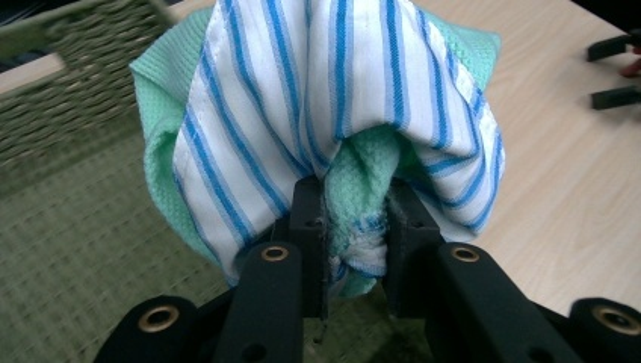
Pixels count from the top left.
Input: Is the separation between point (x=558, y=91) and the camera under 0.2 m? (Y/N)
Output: N
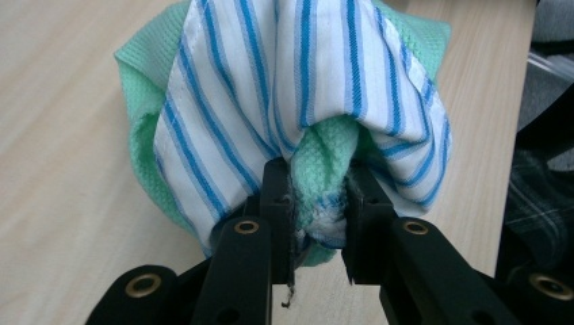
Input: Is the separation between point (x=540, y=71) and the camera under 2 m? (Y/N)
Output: Y
